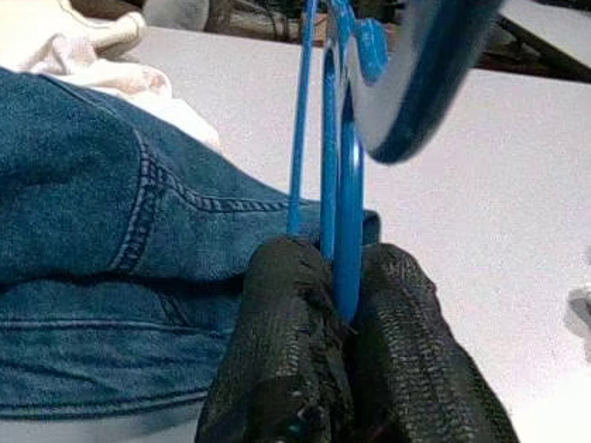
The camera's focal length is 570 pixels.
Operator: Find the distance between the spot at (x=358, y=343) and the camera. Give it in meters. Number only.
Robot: 0.074
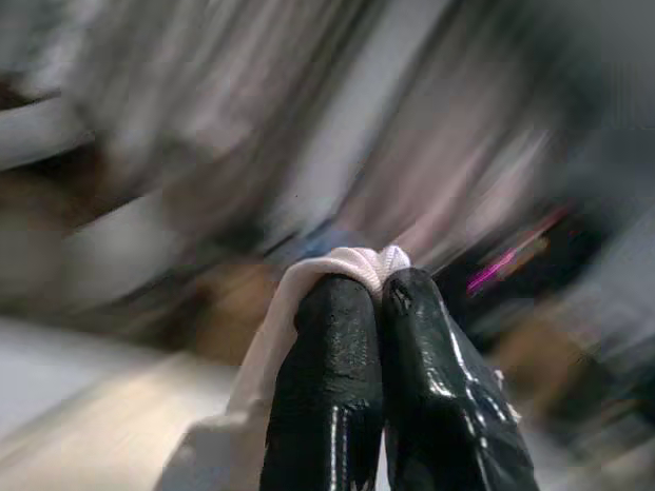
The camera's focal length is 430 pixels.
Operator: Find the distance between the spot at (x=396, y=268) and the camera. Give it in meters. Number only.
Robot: 0.091
